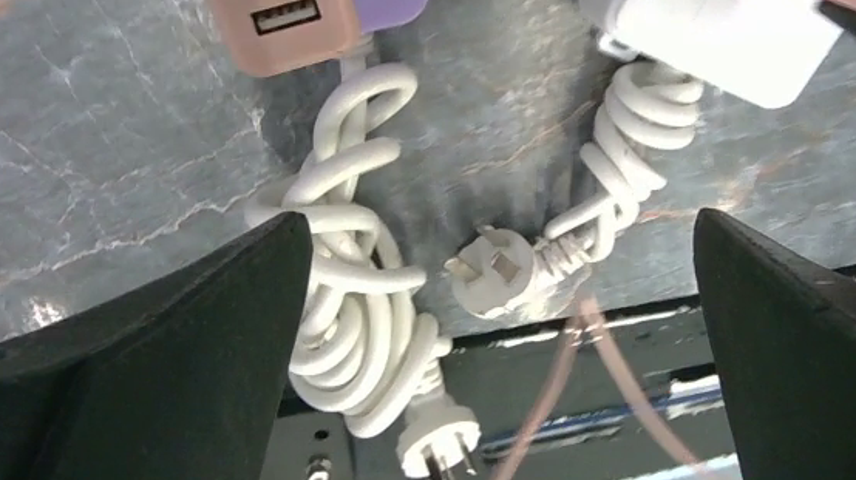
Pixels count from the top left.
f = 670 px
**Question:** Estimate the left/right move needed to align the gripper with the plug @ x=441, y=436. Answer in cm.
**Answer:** left 2.4

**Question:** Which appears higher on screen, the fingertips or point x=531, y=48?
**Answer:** point x=531, y=48

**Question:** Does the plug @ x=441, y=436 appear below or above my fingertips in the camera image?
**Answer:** below

